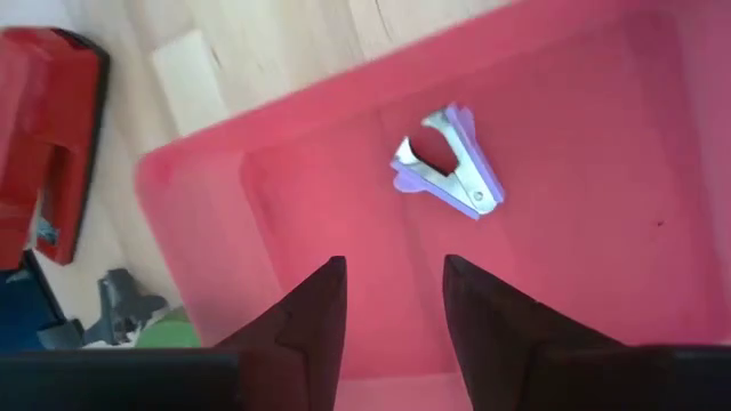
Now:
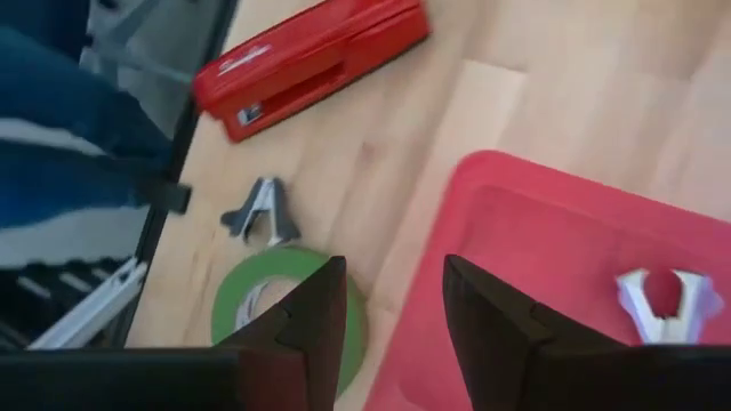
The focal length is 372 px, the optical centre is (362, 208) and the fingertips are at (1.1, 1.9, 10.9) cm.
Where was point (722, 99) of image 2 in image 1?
out of view
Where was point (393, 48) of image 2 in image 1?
[83, 98]
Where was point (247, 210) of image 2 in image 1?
[107, 315]
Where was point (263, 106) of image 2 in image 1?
[51, 222]
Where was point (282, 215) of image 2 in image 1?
[136, 298]
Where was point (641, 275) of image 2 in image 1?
[408, 145]
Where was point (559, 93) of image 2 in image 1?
[233, 23]
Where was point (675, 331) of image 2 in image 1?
[469, 178]
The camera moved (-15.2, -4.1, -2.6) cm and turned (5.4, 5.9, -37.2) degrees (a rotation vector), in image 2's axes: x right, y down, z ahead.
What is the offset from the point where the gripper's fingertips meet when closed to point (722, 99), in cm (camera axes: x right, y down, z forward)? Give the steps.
In image 1: out of view, so can't triangulate
Depth ~ 22.0 cm
Right of the camera ~ 21.5 cm
Down from the camera ~ -6.5 cm
Offset = (right, down, depth) - fingertips = (21.5, -6.5, 22.0) - (1.1, 1.9, 10.9) = (20.4, -8.4, 11.1) cm
If I closed now, would that point be between the fingertips? no
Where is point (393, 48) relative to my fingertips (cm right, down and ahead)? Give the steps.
In image 1: (83, 98)
Lens distortion: small
Without the rotation = (83, 98) rotated by (-5.4, -5.9, 37.2) degrees = (155, -34)
Shift in x = 155 - 393 = -238 px
Pixels from centre = 155 - 362 = -207 px
Depth = (focal length * move right - pixels from centre * move ahead) / shift = (372 * (-15.2) - (-207) * (-2.6)) / (-238) = (-5654.4 - 538.2) / (-238) = -6192.6 / (-238) = 26.0 cm
Right of the camera = (x - centre x) * depth / focal length = (393 - 362) * 26.0 / 372 = 2.2 cm
Down from the camera = (y - centre y) * depth / focal length = (48 - 208) * 26.0 / 372 = -11.2 cm
Offset = (right, down, depth) - fingertips = (2.2, -11.2, 26.0) - (1.1, 1.9, 10.9) = (1.1, -13.1, 15.1) cm
If I closed now, would that point be between the fingertips? no
